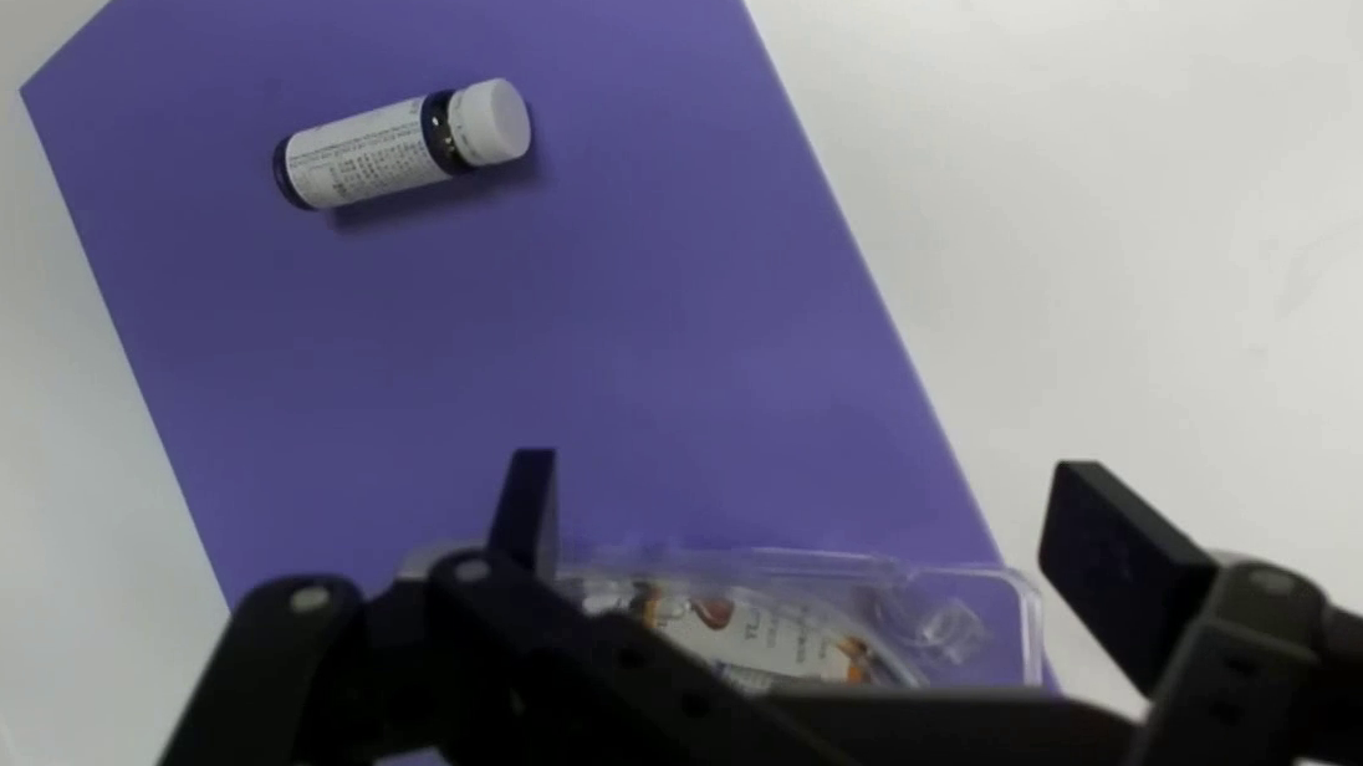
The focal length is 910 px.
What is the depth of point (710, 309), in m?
0.253
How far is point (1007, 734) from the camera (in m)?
0.091
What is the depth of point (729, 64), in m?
0.242
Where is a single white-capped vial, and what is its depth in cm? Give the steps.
Pixel: (382, 154)
Endpoints: (390, 104), (415, 189)
Size in pixels = sqrt((415 - 390)^2 + (189 - 104)^2) = 89 px
Real size ≈ 2.4 cm
Depth = focal length * real size / size in pixels = 910 * 2.4 / 89 = 24.5 cm
